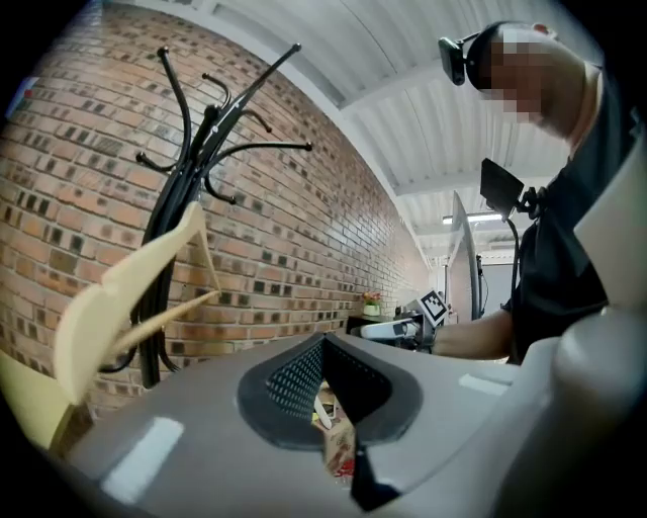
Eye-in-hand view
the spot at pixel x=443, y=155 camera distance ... 1.3 m.
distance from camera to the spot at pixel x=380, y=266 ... 1.4 m.
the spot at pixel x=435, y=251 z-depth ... 3.3 m.
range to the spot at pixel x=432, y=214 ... 2.6 m.
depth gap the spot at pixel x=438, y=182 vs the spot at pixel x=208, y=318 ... 1.3 m.
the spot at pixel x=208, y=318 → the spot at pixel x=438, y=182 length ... 2.7 m.
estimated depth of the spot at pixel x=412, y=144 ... 1.4 m.
